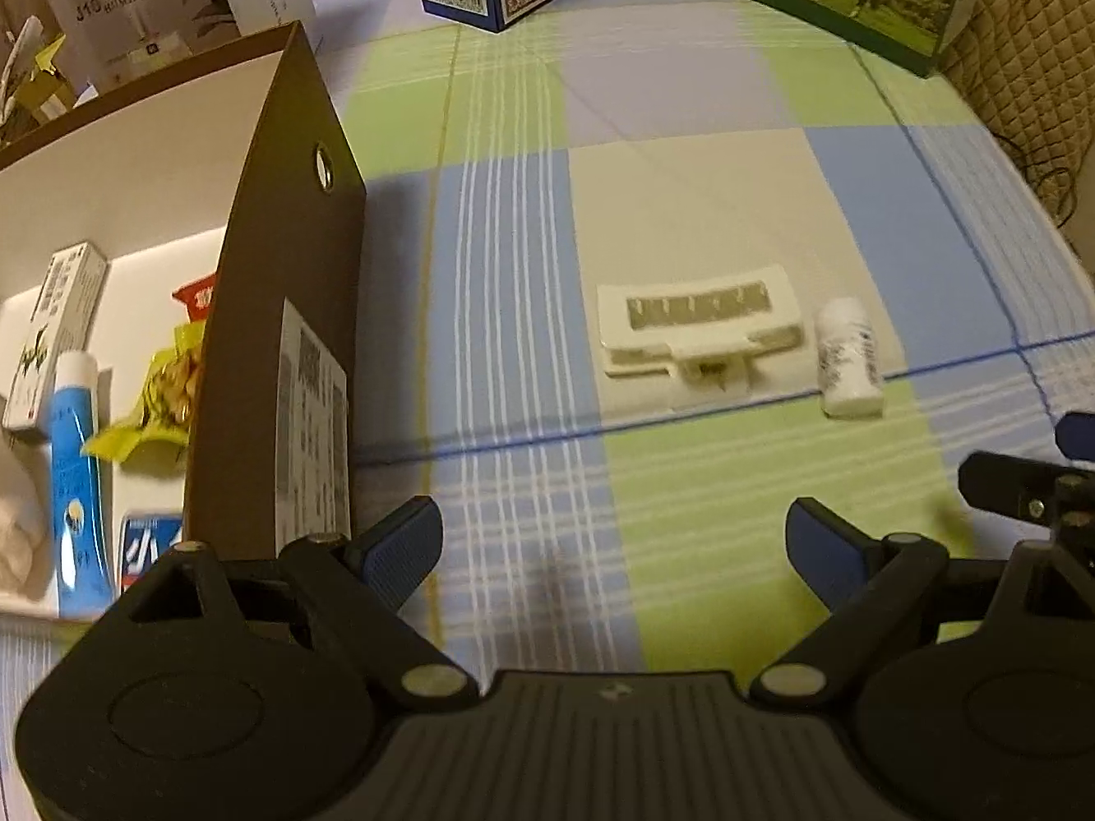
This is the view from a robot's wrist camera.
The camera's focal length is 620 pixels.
> Range to the brown storage box seen at (295, 297)?
approx. 20.3 cm
> Range to the small white bottle seen at (847, 357)?
approx. 24.4 cm
> Range to the white plastic hook rack seen at (696, 329)?
approx. 25.0 cm
> Can you estimate how long the small white bottle seen at (847, 357) is?
approx. 5.3 cm
